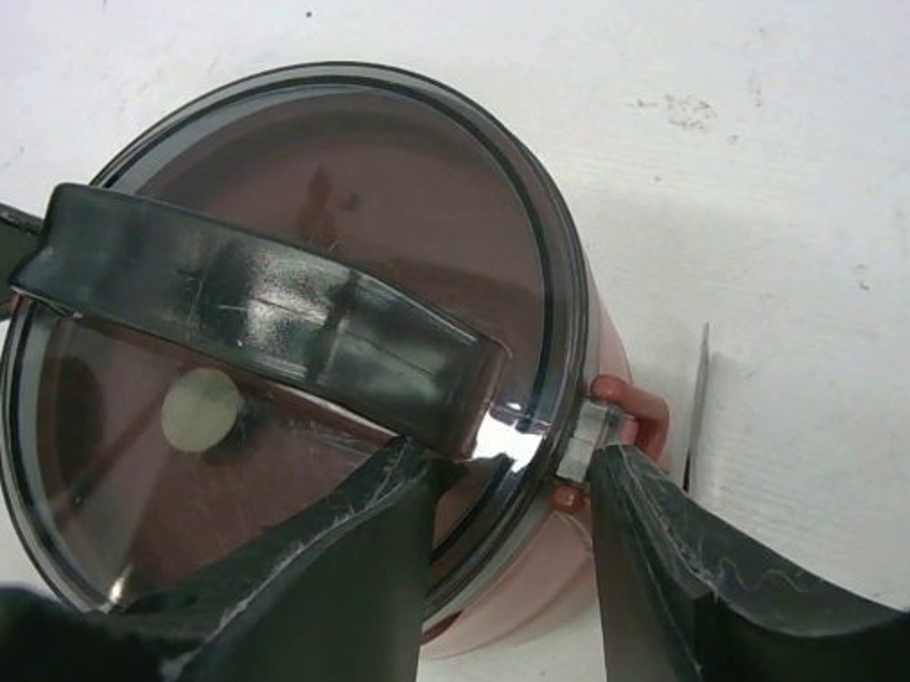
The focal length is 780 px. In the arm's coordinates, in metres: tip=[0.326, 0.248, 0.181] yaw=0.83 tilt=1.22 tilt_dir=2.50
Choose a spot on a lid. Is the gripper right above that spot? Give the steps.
Lid: at (201, 399)
Where the gripper would land: (512, 457)
Error right in the image ≈ -0.073 m
Error up in the image ≈ 0.017 m
Image right, in the arm's axes = (cos(yaw), sin(yaw)) = (cos(0.83), sin(0.83)) = (0.675, 0.738)
Image up, in the arm's axes = (-sin(yaw), cos(yaw)) = (-0.738, 0.675)
Move = error right × image right + error up × image up = -0.073 × (0.675, 0.738) + 0.017 × (-0.738, 0.675) = (-0.062, -0.042) m
Target = tip + move = (0.326, 0.248) + (-0.062, -0.042) = (0.264, 0.206) m
Distance to move = √((-0.062)² + (-0.042)²) = 0.075 m
Lined up (within 0.02 m)? 0.075 ≥ 0.02, so no
